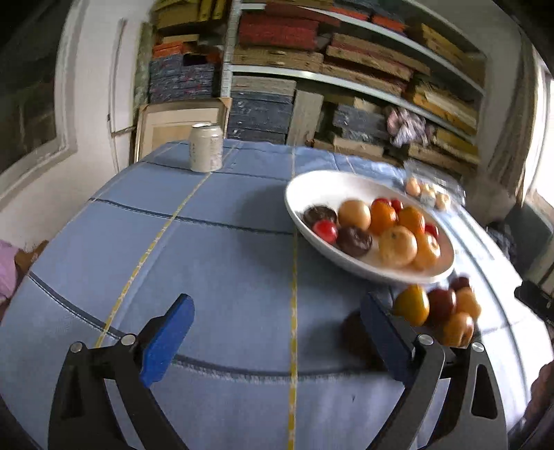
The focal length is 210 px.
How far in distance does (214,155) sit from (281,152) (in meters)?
0.21

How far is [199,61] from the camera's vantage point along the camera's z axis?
3.389 feet

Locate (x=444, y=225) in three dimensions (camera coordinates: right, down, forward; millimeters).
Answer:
(359, -22, 357)

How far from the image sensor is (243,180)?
1.197 feet

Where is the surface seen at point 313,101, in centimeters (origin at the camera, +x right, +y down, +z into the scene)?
(22.1, -83.4, 112.5)

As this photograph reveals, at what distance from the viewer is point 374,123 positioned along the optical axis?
3.724 ft

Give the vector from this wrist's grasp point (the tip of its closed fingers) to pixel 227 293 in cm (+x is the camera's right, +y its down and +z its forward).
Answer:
(-4.5, 1.6, 5.1)

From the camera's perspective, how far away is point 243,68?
38.41 inches

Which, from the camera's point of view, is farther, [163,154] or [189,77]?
[189,77]

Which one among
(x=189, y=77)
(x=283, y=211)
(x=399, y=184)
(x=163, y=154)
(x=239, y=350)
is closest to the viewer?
(x=239, y=350)

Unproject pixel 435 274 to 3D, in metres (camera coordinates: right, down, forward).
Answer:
(0.183, 0.045, 0.195)

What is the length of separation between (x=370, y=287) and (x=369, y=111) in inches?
54.03

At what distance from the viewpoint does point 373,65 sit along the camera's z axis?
0.87 metres

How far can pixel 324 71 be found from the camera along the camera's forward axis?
0.96 metres

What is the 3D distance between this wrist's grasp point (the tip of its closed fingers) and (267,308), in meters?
0.05

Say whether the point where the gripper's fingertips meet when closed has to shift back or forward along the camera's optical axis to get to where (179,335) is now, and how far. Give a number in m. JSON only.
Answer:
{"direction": "back", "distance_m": 0.042}

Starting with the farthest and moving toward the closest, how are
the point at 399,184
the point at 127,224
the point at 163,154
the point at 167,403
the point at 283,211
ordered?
the point at 399,184
the point at 163,154
the point at 283,211
the point at 127,224
the point at 167,403

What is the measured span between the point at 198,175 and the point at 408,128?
129.8cm

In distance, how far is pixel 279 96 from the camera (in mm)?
1105

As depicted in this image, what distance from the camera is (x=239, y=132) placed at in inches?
49.47

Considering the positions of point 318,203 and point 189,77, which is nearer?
point 318,203

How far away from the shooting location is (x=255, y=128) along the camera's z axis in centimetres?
123.9

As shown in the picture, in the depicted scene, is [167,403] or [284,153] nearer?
[167,403]

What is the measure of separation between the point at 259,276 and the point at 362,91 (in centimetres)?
134.0

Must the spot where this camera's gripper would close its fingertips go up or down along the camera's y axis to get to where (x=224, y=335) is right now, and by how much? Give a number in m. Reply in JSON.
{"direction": "down", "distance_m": 0.043}

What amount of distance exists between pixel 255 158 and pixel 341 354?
43.3 cm

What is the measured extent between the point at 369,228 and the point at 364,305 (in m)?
0.19
